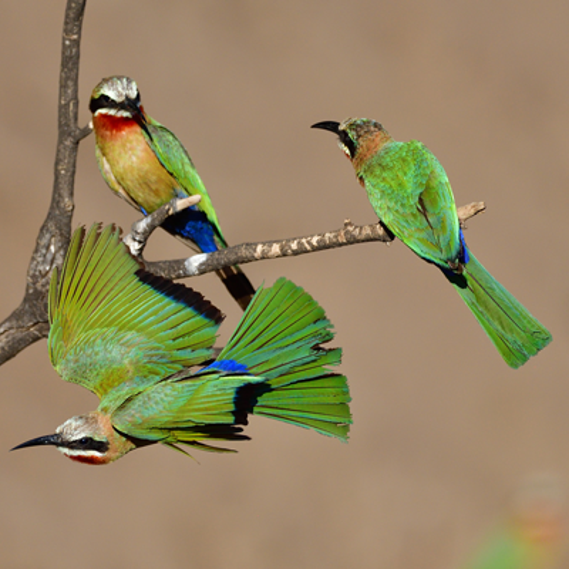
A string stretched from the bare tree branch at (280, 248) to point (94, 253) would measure 12.2 cm.
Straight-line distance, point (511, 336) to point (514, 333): 0.3 cm.
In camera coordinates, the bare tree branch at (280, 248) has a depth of 71.2 cm.
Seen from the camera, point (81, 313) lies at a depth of 70.8 cm.
